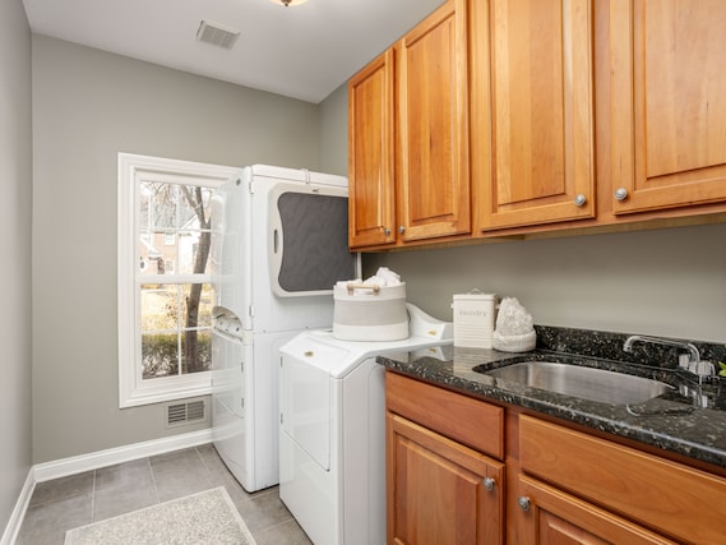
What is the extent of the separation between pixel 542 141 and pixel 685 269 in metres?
0.65

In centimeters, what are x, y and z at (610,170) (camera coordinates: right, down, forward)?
(74, -30, 121)

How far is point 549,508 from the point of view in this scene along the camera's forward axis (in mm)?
1045

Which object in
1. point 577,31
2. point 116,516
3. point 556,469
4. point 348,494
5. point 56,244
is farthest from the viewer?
point 56,244

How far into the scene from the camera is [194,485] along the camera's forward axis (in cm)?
242

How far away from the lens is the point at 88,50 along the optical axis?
8.66 ft

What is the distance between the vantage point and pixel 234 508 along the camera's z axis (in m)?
2.16

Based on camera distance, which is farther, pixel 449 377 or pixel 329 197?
pixel 329 197

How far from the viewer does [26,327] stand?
2.30 meters

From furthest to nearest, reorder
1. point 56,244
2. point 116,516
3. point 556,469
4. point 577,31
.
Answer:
point 56,244 > point 116,516 > point 577,31 > point 556,469

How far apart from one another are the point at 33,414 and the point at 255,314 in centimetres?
155

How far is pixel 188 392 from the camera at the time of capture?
2965mm

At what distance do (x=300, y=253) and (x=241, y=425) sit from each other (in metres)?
1.05

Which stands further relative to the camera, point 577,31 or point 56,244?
point 56,244

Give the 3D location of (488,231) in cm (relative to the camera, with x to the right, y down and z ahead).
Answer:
(49, -16, 160)

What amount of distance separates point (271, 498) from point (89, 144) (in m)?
2.47

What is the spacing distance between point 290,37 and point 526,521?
2.76 meters

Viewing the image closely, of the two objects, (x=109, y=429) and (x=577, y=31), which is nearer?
(x=577, y=31)

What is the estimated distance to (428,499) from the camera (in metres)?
1.43

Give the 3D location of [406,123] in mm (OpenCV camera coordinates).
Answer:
(208, -719, 1954)

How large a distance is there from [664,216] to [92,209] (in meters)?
3.02

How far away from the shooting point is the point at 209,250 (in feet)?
10.1

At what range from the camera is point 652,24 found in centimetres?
110
